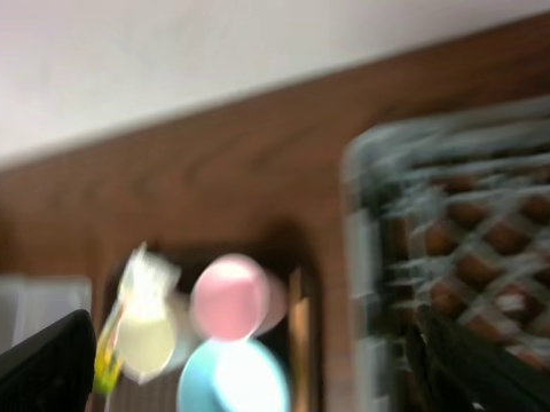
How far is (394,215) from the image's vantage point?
381 millimetres

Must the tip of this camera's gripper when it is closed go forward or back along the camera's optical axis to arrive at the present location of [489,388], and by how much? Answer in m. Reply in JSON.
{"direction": "back", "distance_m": 0.031}

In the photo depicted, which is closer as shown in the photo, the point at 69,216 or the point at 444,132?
the point at 444,132

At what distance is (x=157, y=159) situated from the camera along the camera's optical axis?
549 millimetres

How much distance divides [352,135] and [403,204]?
0.340ft

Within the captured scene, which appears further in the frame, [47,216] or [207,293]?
[47,216]

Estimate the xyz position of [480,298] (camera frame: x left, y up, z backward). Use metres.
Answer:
(-0.180, -0.081, -0.340)

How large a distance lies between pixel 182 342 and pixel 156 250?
0.566 feet

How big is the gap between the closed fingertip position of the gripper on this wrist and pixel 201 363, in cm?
32.9

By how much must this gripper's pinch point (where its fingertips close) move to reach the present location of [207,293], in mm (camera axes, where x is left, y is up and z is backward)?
(59, -52, -268)

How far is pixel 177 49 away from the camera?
421 mm

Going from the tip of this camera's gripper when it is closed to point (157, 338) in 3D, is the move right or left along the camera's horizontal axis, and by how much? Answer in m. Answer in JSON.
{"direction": "left", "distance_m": 0.113}

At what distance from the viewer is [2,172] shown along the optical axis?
722 mm

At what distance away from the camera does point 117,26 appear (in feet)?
1.262

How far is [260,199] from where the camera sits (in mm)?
459

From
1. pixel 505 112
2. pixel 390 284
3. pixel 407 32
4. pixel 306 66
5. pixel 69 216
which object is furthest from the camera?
pixel 69 216

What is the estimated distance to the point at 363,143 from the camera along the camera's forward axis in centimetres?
32.2

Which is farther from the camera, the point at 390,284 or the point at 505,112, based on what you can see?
the point at 390,284

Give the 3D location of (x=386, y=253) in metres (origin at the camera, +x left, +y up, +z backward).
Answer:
(-0.107, -0.046, -0.368)

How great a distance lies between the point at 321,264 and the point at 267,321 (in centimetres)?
9.3

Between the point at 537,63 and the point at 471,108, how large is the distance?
0.068 m

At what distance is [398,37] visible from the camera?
1.350 feet

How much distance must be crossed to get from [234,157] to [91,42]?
216 mm

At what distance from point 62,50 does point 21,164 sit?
15.64 inches

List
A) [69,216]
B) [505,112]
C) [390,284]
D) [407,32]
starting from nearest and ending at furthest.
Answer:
[505,112] < [390,284] < [407,32] < [69,216]

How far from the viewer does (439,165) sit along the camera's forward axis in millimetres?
371

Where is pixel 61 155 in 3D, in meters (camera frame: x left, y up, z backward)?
(0.395, 0.094, -0.654)
